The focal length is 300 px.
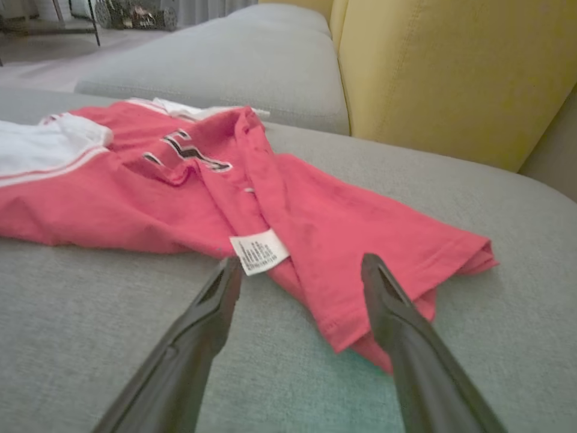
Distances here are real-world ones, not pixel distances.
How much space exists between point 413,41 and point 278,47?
1.662ft

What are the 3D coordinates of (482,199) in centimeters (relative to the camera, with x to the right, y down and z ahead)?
(20.1, -1.8, 30.0)

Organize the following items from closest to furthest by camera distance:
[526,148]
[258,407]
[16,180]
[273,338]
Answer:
1. [258,407]
2. [273,338]
3. [16,180]
4. [526,148]

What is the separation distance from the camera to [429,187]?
0.987ft

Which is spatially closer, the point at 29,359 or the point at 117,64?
the point at 29,359

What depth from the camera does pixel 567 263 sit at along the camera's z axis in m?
0.234

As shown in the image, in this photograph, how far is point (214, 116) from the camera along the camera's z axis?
0.938 feet

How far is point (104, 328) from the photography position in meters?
0.147

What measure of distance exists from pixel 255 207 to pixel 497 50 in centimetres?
45.4

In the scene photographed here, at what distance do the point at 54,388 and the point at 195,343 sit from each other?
0.108 metres

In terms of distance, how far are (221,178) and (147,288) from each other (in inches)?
3.77

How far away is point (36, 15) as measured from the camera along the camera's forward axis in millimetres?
2647

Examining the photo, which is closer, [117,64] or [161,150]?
[161,150]

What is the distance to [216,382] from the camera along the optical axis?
134 mm

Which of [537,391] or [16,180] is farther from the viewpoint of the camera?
[16,180]

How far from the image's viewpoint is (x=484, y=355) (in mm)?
158

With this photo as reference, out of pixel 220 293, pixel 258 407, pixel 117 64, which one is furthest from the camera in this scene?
pixel 117 64

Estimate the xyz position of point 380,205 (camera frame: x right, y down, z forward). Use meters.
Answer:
(0.068, -0.008, 0.217)

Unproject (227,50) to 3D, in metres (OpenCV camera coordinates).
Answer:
(-0.141, -0.384, 0.721)

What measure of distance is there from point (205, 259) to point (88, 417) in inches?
3.71

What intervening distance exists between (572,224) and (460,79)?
10.63 inches

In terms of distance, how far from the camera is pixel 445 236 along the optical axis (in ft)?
0.633

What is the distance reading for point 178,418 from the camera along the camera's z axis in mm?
57
